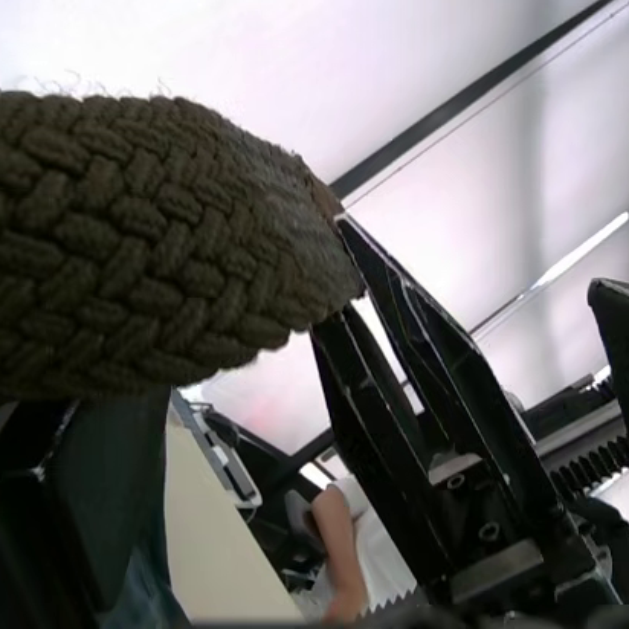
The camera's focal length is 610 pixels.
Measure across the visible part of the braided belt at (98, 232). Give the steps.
Actual size ~ 3.3 cm
Edge pixels: (88, 97), (112, 394)
Size in pixels = sqrt((112 - 88)**2 + (394 - 97)**2) = 298 px
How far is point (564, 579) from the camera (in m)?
0.116
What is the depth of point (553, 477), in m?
0.136
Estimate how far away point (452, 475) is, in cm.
12.7
